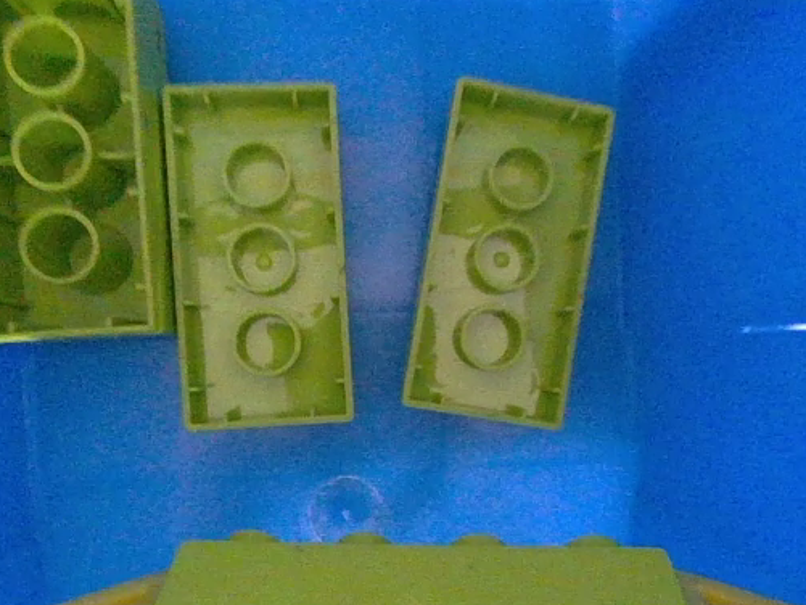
(1) With the gripper at the image centre, which of its sides is less likely to bump the lime-green lego at (x=53, y=69), left or right?
Solution: Right
(2) If you covered the half of the photo that doesn't show the lime-green studded plastic brick at (x=525, y=152), which half would stay visible, right or left?
Solution: Right
(3) If the lime-green lego at (x=53, y=69) were pushed to the left in the image, would it end up nearer the photo's centre?
Solution: No
